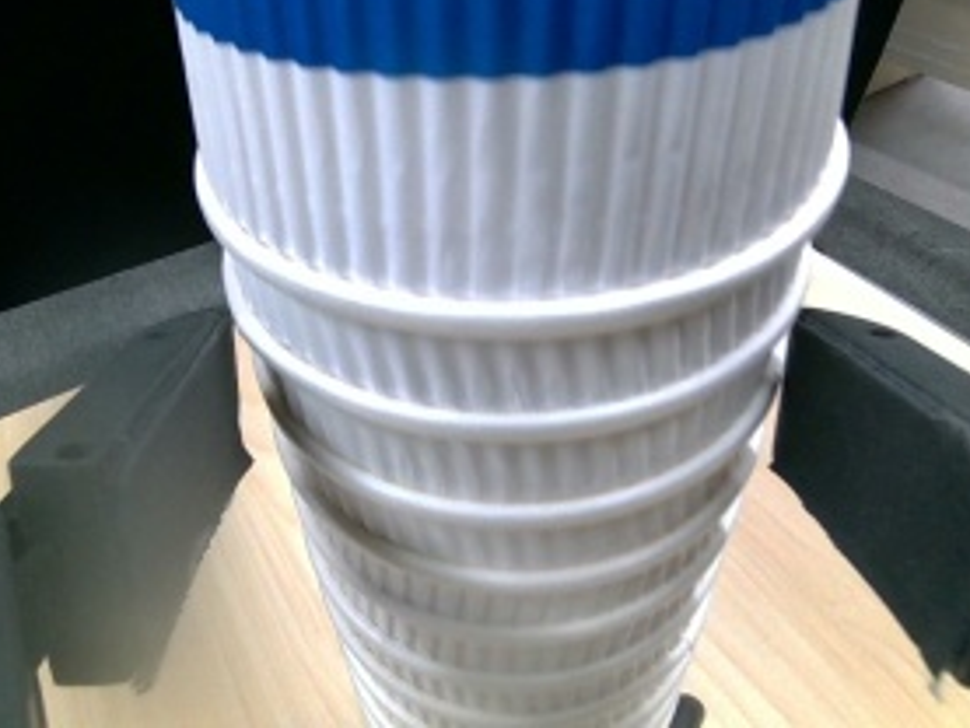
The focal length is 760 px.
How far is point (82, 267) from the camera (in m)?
1.350
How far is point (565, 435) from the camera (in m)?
0.062
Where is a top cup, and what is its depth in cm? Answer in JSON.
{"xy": [516, 75], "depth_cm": 4.6}
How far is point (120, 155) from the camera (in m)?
1.243
